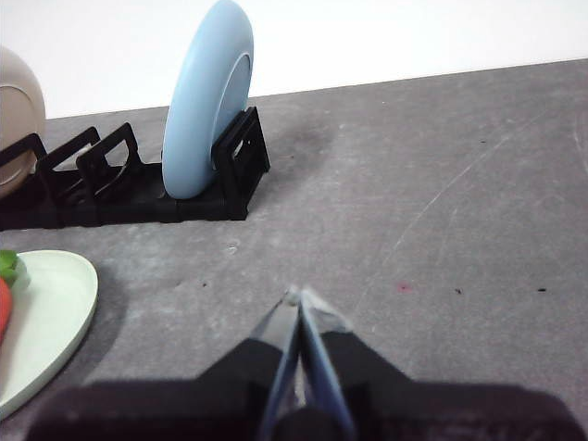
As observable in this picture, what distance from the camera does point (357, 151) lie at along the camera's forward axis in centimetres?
50.9

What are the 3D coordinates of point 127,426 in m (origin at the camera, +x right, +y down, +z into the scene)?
(-0.021, 0.026, 0.053)

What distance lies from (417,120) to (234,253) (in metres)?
0.326

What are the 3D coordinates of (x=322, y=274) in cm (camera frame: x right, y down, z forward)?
(2.3, 4.3, 32.9)

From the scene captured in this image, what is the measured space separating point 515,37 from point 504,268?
52.2 centimetres

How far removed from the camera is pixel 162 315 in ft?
1.061

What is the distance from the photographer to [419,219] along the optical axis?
36.9 centimetres

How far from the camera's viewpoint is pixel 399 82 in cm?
70.6

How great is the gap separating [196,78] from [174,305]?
18.0 cm

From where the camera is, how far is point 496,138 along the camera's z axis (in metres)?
0.472

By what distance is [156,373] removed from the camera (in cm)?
27.7

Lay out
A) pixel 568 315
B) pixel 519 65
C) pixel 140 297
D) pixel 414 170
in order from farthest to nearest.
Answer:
pixel 519 65 → pixel 414 170 → pixel 140 297 → pixel 568 315

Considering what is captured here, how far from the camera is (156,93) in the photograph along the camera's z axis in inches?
32.15

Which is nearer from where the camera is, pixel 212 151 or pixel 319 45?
pixel 212 151

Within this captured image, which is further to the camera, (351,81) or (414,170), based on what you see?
(351,81)

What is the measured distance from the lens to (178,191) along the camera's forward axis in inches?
15.71

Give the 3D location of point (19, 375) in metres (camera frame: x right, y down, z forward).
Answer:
(-0.190, 0.107, 0.292)

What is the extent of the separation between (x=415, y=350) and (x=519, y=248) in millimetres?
126

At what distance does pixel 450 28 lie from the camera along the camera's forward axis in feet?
2.189

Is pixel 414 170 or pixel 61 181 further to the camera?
pixel 61 181

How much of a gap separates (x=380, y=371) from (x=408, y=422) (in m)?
0.030

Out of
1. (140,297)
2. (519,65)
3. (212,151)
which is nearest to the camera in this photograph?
(140,297)

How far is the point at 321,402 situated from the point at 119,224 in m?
0.412
